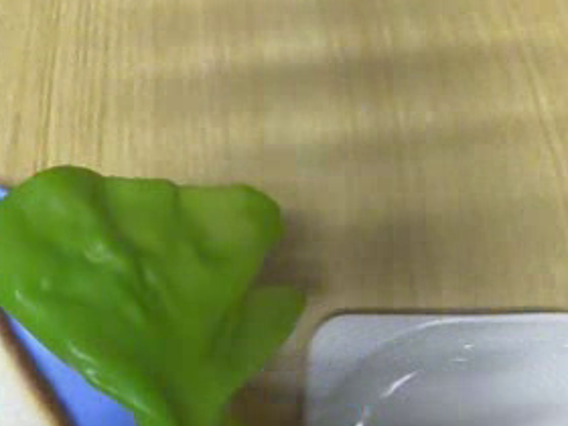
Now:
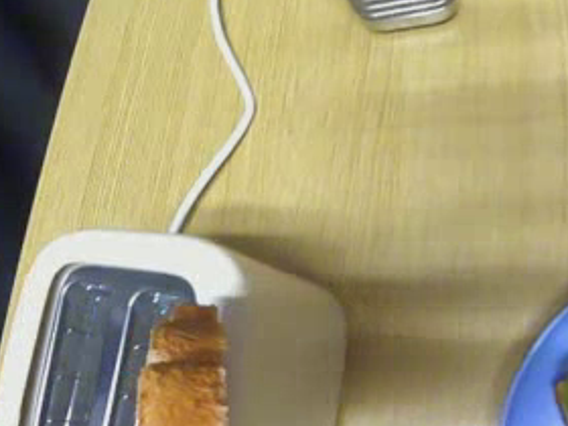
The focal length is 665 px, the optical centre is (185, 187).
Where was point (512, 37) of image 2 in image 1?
out of view
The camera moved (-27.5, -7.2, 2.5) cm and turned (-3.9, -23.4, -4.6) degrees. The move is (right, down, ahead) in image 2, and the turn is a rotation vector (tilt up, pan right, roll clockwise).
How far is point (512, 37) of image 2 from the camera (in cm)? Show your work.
Same point in image 1: out of view, so can't triangulate
Estimated depth ≈ 40.6 cm
